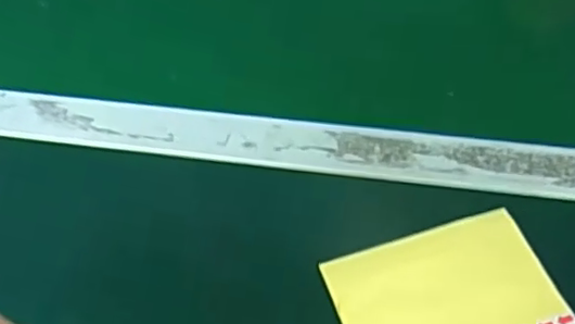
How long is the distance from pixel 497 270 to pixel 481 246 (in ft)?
0.055

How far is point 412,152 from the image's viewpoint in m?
0.443

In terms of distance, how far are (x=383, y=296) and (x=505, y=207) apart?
0.336ft

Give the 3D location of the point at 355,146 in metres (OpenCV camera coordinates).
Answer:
(0.045, -0.010, 0.448)

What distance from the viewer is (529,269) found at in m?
0.386

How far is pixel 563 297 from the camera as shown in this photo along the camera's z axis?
37.7 cm

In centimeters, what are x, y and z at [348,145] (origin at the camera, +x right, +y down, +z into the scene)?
(4.1, -1.1, 44.9)

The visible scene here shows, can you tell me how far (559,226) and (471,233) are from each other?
0.183 feet

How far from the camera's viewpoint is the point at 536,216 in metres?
0.410

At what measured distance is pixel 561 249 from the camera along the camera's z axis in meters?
0.395

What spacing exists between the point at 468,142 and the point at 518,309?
12.2 cm

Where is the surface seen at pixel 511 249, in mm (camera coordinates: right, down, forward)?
(132, 51, 393)

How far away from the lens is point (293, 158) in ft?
1.445

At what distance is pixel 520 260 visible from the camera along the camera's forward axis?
389 millimetres

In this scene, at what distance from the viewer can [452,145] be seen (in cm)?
44.8

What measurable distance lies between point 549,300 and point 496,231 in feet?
0.163

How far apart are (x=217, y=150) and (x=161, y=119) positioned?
0.055 m

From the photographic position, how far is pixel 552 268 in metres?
0.389
